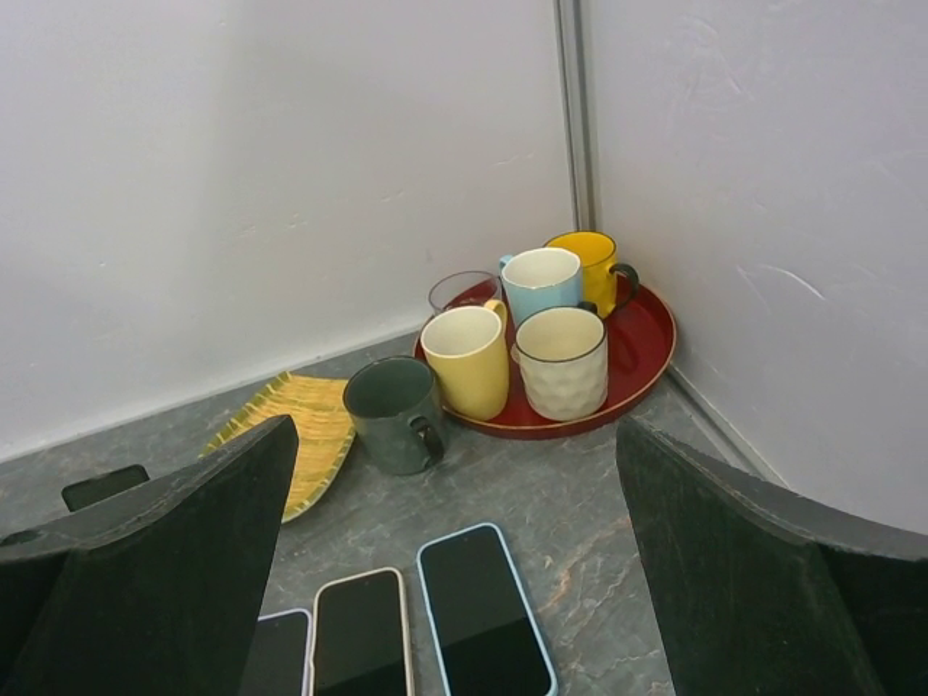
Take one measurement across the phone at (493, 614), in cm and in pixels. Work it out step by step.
Physical size: about 7.3 cm
Opposite edges: (433, 628), (527, 607)
Size in the image = sqrt((527 - 433)^2 + (628 - 607)^2) = 96 px
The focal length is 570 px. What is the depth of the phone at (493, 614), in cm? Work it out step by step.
Depth = focal length * physical size / size in the image = 570 * 7.3 / 96 = 43.3 cm
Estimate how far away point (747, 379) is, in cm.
51.8
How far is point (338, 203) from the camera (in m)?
0.682
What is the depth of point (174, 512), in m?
0.088
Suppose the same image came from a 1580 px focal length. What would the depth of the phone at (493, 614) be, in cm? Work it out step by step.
Depth = focal length * physical size / size in the image = 1580 * 7.3 / 96 = 120.1 cm
